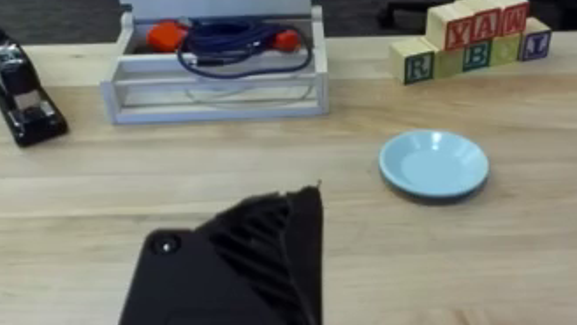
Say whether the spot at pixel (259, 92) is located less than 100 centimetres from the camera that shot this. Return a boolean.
True
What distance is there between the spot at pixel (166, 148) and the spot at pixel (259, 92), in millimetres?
87 millimetres
